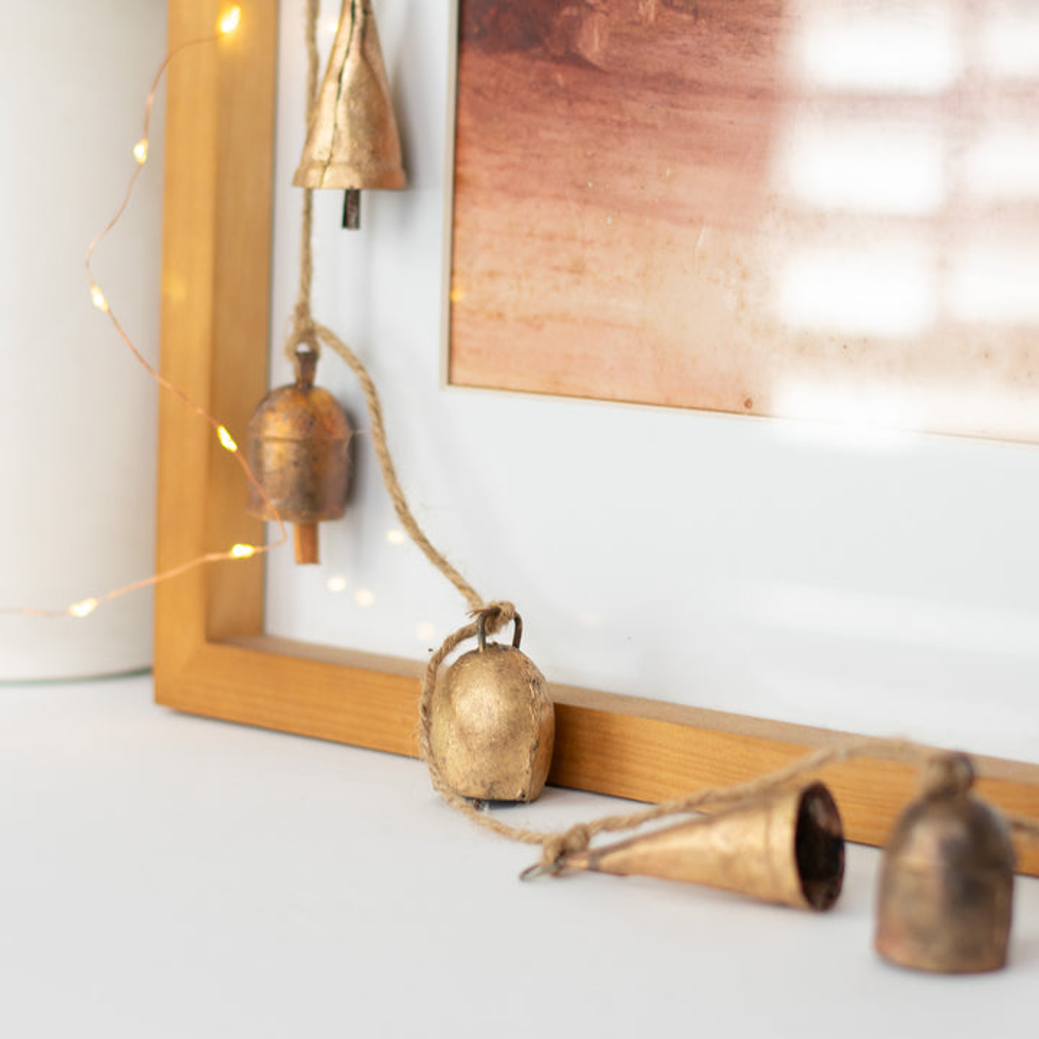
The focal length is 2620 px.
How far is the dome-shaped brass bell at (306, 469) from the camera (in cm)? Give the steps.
Endpoints: (301, 348), (300, 563)
Physical span ≈ 7.0 cm
Apparent span = √((301 − 300)² + (563 − 348)²) = 215 px
Depth = focal length × physical span / apparent span = 2620 × 7.0 / 215 = 85.3 cm
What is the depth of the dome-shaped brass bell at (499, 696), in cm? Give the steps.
Endpoints: (485, 614), (484, 801)
Physical span ≈ 5.6 cm
Apparent span = √((485 − 484)² + (801 − 614)²) = 187 px
Depth = focal length × physical span / apparent span = 2620 × 5.6 / 187 = 78.5 cm
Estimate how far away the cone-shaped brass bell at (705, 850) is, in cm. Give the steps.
Endpoints: (567, 861), (834, 905)
Physical span ≈ 7.3 cm
Apparent span = √((834 − 567)² + (905 − 861)²) = 271 px
Depth = focal length × physical span / apparent span = 2620 × 7.3 / 271 = 70.6 cm
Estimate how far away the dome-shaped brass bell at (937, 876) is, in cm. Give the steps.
Endpoints: (957, 752), (938, 973)
Physical span ≈ 5.6 cm
Apparent span = √((957 − 938)² + (973 − 752)²) = 222 px
Depth = focal length × physical span / apparent span = 2620 × 5.6 / 222 = 66.1 cm
